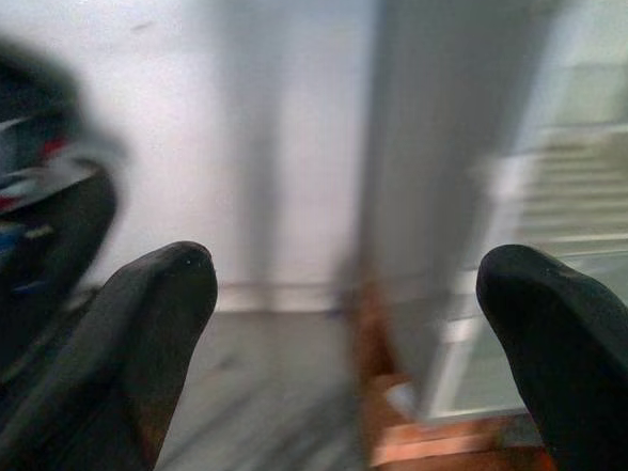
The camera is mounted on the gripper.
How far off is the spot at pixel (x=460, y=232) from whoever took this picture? 44.4 cm
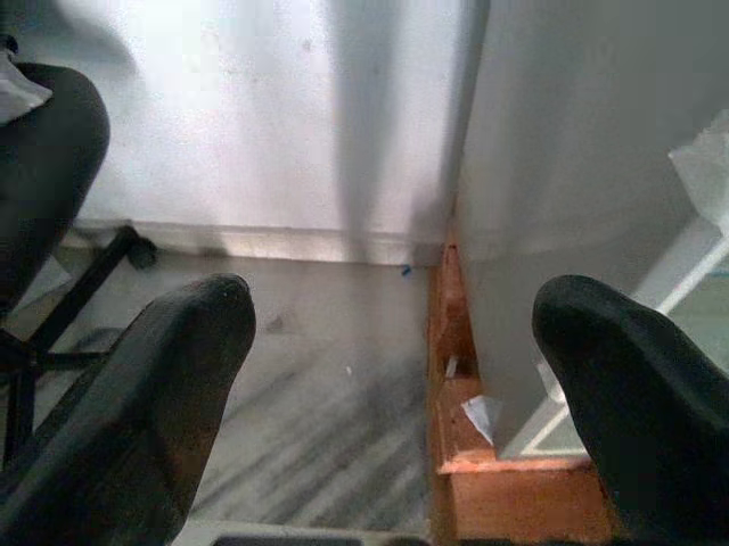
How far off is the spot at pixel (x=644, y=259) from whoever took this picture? 22.2 cm
